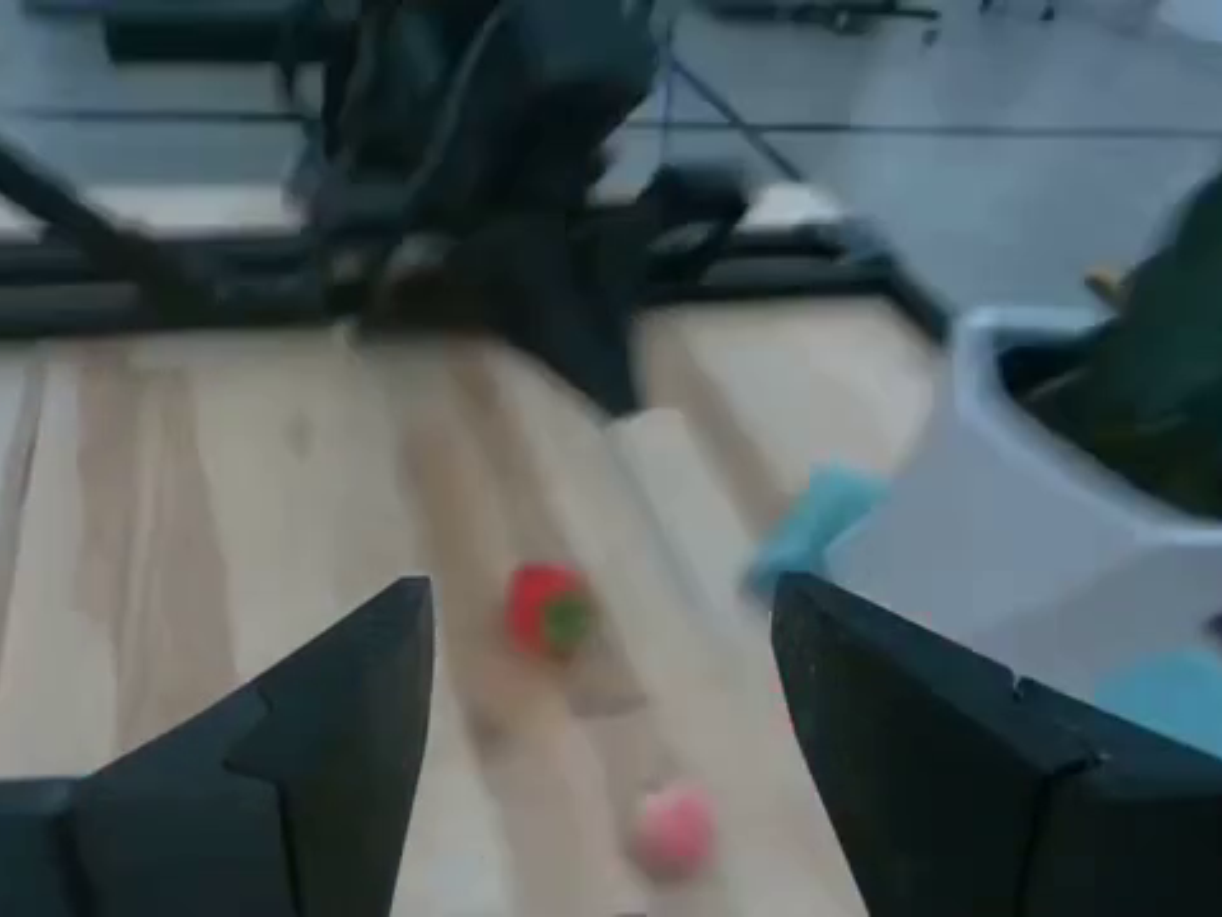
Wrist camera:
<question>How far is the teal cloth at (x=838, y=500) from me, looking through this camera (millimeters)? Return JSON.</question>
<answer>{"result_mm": 444}</answer>
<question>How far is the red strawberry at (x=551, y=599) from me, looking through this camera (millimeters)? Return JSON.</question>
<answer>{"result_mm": 348}</answer>
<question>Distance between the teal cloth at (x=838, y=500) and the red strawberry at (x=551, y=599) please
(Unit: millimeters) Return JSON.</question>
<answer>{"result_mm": 188}</answer>
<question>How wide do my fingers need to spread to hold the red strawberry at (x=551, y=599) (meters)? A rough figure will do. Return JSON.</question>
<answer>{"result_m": 0.04}</answer>
